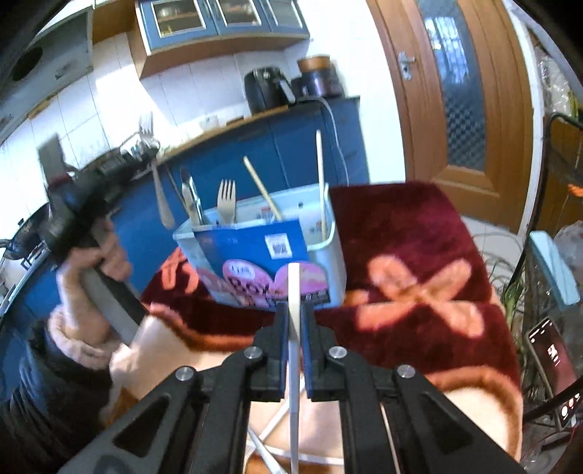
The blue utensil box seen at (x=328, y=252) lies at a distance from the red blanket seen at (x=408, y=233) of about 6.5 in.
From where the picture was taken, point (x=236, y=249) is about 8.6 in away.
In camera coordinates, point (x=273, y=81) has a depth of 37.8 in.
